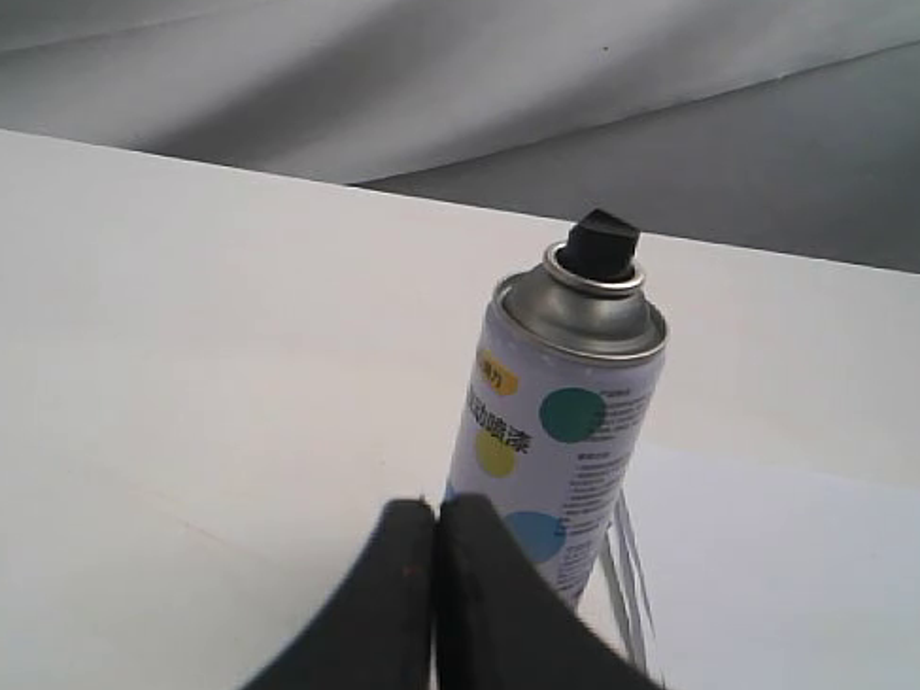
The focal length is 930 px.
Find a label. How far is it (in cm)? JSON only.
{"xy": [550, 424], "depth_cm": 23.8}
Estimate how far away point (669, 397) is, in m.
0.496
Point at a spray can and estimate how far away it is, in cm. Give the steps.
Location: (571, 348)
Edges: (472, 369), (639, 425)
Size in the image = √((639 - 472)² + (425 - 369)²) = 176 px
Real size ≈ 4.6 cm
Distance from the camera = focal length × real size / size in the image = 930 × 4.6 / 176 = 24.3 cm
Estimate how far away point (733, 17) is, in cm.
83.8
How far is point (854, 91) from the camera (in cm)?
88.9
